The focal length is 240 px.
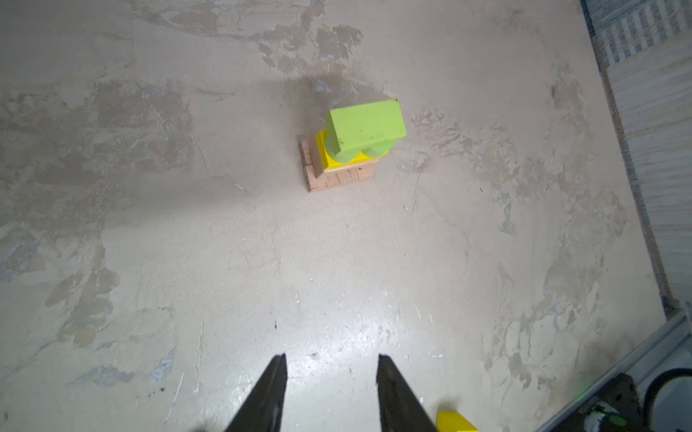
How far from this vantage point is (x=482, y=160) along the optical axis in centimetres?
33.7

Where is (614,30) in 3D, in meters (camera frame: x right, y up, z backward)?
(0.528, 0.311, -0.452)

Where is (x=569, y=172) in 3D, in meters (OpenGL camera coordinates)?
(0.382, 0.054, -0.389)

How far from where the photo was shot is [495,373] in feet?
1.015

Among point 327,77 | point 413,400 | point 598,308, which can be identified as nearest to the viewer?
point 413,400

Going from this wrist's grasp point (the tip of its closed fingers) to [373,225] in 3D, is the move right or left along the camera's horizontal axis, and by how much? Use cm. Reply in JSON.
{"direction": "right", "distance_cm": 4.8}

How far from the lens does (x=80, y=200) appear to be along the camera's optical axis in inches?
7.93

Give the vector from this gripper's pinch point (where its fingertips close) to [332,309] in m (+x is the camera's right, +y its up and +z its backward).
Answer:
(0.001, -0.048, -0.161)

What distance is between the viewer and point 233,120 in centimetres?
24.3

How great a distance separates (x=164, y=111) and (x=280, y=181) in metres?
0.121

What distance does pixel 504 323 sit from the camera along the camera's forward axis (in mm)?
321

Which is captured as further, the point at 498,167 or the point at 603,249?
the point at 603,249

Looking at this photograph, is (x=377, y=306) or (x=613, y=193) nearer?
(x=377, y=306)

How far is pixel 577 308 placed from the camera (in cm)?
36.5

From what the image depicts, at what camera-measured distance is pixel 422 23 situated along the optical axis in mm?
328

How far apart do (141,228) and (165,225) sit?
1.9 centimetres

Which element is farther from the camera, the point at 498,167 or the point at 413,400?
the point at 498,167

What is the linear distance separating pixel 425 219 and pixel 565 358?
0.973ft

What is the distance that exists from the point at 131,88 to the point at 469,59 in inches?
16.27

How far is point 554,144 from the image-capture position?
1.264 feet

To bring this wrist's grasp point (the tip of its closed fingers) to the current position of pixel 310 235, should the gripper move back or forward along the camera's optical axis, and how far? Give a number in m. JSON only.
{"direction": "forward", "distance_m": 0.161}

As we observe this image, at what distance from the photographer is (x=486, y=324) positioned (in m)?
0.312

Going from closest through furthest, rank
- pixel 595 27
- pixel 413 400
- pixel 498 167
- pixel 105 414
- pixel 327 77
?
1. pixel 413 400
2. pixel 105 414
3. pixel 327 77
4. pixel 498 167
5. pixel 595 27

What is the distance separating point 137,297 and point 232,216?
3.87 inches

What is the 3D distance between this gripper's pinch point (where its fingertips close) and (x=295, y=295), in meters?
0.159

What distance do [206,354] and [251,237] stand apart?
0.104m

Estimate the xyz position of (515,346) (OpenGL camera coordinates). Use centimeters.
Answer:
(24.6, -17.3, -32.3)
